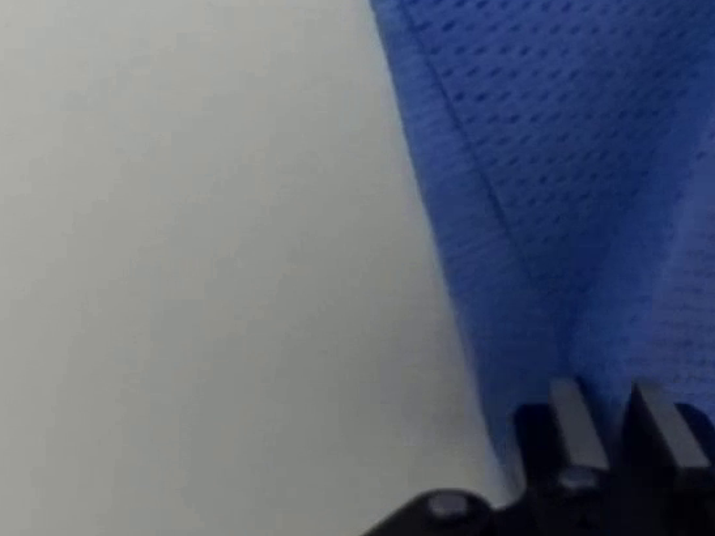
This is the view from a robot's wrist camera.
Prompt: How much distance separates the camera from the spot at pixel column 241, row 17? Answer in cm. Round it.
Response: 13 centimetres

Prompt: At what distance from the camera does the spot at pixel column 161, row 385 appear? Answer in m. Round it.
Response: 0.13 metres

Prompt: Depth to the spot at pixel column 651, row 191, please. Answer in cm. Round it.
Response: 16 centimetres

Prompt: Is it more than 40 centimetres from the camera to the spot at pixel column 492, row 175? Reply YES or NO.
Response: NO

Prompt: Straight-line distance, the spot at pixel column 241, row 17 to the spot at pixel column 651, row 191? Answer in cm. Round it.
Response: 8 centimetres

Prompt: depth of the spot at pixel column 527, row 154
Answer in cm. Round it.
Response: 15 centimetres

